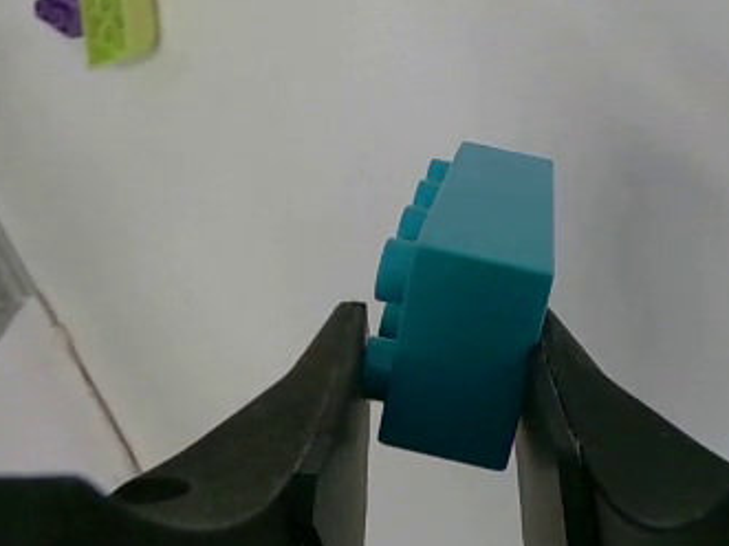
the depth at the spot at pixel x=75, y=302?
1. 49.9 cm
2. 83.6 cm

1

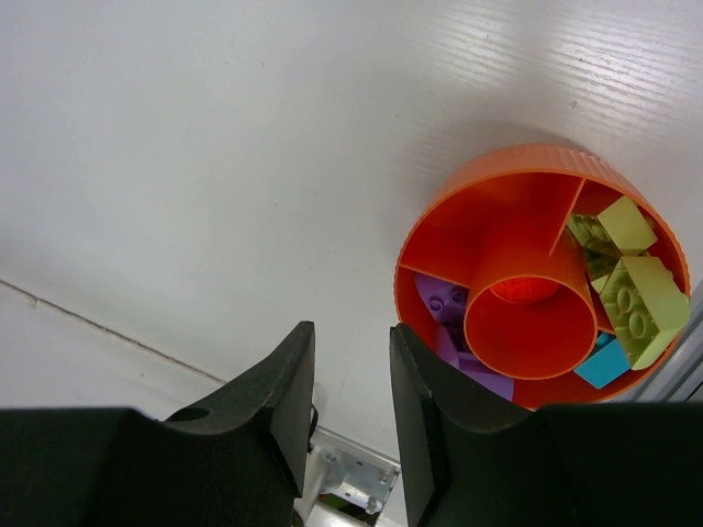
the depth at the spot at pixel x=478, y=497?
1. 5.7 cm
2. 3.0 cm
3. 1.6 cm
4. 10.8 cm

1

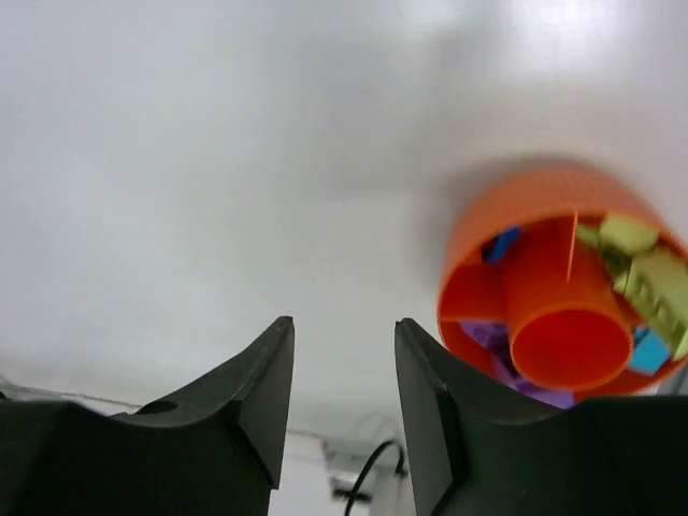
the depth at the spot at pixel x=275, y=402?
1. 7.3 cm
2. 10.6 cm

2

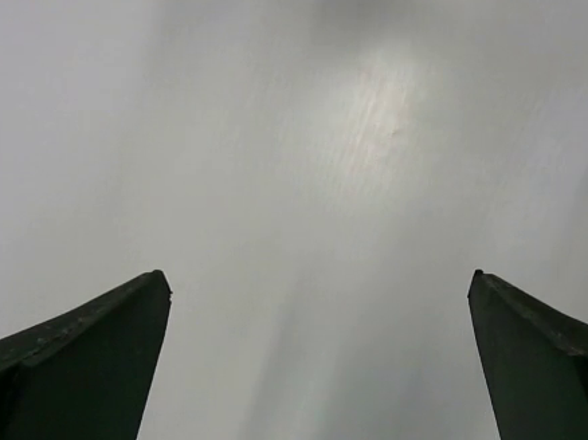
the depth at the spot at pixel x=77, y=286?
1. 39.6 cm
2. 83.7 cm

1

